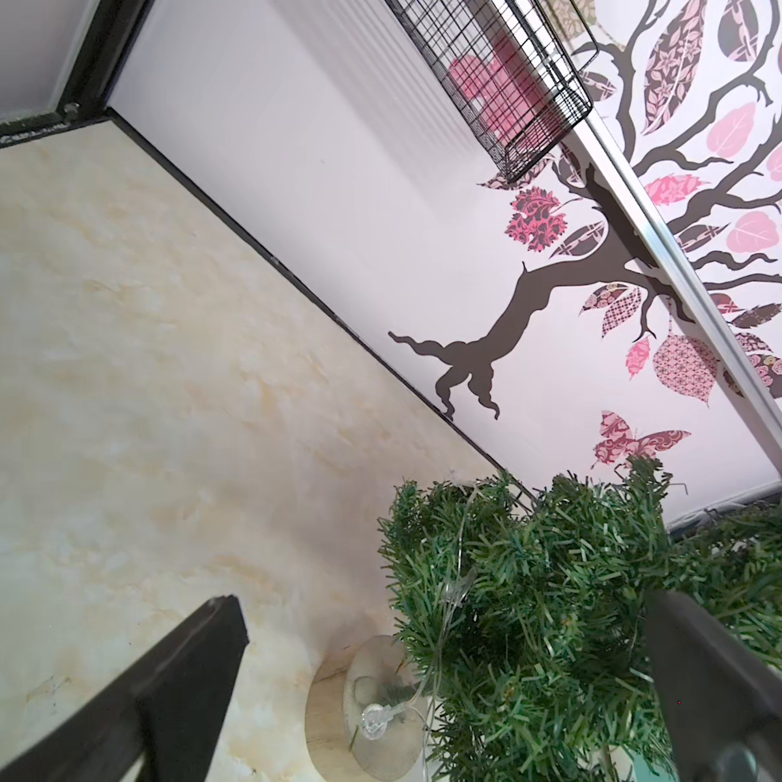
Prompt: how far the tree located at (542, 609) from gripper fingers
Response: Around 6.1in

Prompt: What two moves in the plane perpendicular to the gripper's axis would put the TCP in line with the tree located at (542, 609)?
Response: Right by 2.0in / down by 4.5in

